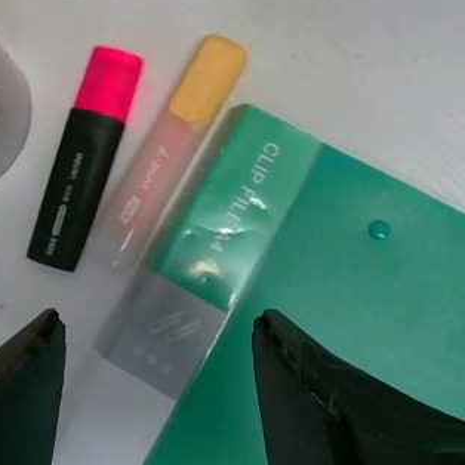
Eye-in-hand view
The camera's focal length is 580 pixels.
(1) Work out how far the yellow-capped highlighter at pixel (172, 145) is from the pink-capped highlighter at pixel (86, 159). Use cm.
Solution: Roughly 3.9 cm
(2) Figure out the length of the yellow-capped highlighter at pixel (172, 145). Use cm.
Solution: Roughly 11.4 cm
(3) Across, is the yellow-capped highlighter at pixel (172, 145) bigger than 1 cm?
Solution: Yes
